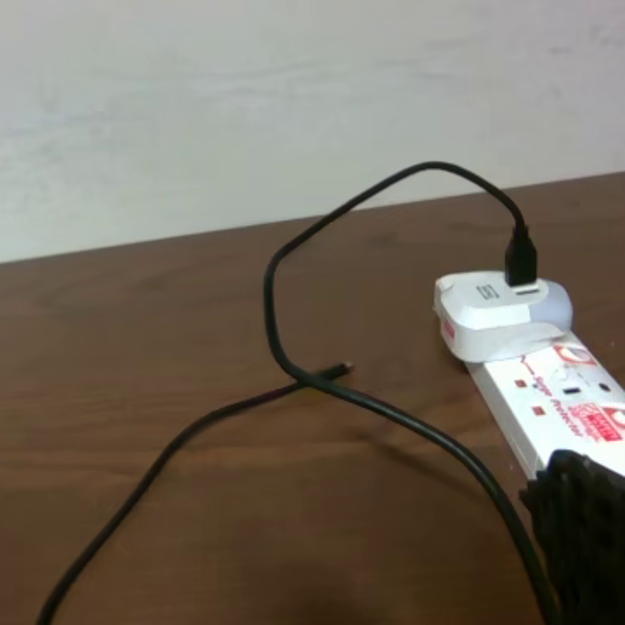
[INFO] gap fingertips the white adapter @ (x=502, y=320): 0.265 m.
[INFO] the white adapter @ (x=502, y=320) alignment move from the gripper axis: 0.145 m right / 0.065 m down.
